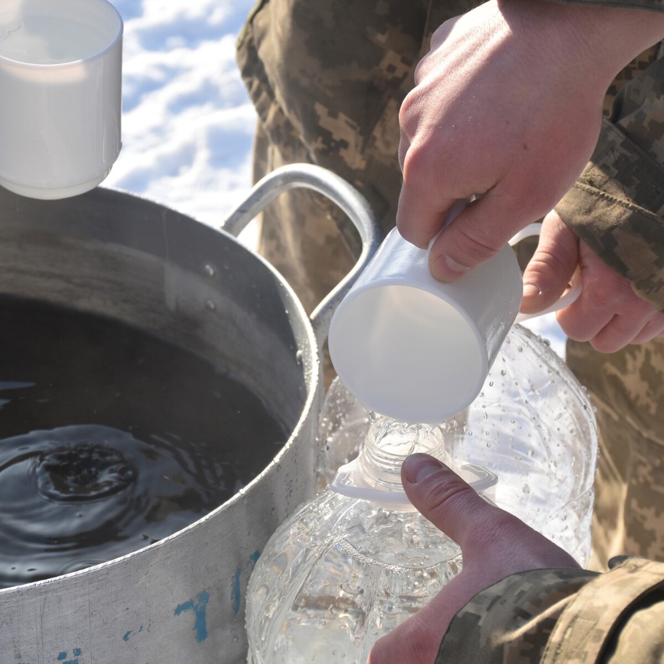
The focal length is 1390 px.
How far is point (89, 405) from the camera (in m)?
0.826
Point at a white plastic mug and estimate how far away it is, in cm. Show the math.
Location: (425, 330)
Edges: (342, 379), (539, 228)
Apparent size = sqrt((539 - 342)^2 + (379 - 228)^2) = 248 px
Physical size: about 11.1 cm
Distance = focal length * physical size / apparent size = 1390 * 11.1 / 248 = 62.2 cm
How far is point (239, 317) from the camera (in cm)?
79.4
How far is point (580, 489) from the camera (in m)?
0.832
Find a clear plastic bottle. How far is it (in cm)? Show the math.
Location: (508, 439)
Edges: (325, 403), (595, 458)
Apparent size = sqrt((595 - 325)^2 + (458 - 403)^2) = 276 px
Physical size: about 16.9 cm
Distance = focal length * physical size / apparent size = 1390 * 16.9 / 276 = 85.1 cm
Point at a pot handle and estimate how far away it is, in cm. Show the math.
Location: (336, 196)
Edges: (278, 169), (354, 281)
Apparent size = sqrt((354 - 278)^2 + (281 - 169)^2) = 135 px
Physical size: about 7.3 cm
Distance = focal length * physical size / apparent size = 1390 * 7.3 / 135 = 75.2 cm
